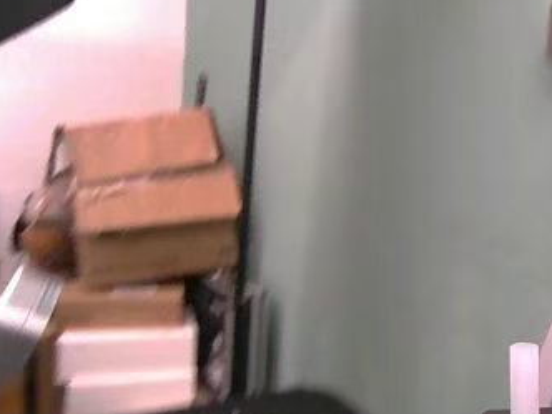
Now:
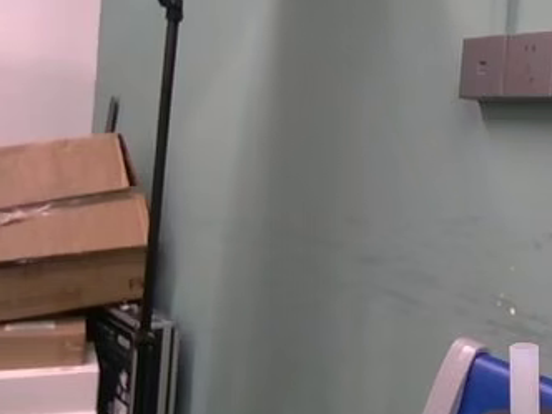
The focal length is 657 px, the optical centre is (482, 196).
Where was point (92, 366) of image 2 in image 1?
[190, 328]
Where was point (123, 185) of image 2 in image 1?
[213, 157]
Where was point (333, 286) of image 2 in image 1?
[417, 254]
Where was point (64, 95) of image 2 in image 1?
[156, 73]
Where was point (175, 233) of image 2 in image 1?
[264, 203]
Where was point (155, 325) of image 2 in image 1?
[247, 290]
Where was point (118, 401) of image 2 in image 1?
[215, 361]
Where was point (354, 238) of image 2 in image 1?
[439, 206]
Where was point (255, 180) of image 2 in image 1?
[339, 150]
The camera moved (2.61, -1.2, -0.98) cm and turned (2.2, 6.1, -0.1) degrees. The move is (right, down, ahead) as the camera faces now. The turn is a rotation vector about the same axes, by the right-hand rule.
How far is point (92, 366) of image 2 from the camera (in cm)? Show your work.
Match in image 1: (190, 328)
Lens distortion: small
Without the rotation = (190, 328) rotated by (-2.2, -6.1, 0.1) degrees = (98, 362)
Disparity in x = 98 - 92 = 6 px, too small to triangulate
Depth ≈ 157.4 cm
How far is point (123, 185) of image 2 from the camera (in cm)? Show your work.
Match in image 1: (213, 157)
Lens distortion: small
Without the rotation = (213, 157) rotated by (-2.2, -6.1, 0.1) degrees = (128, 180)
Disparity in x = 128 - 123 = 5 px, too small to triangulate
Depth ≈ 171.0 cm
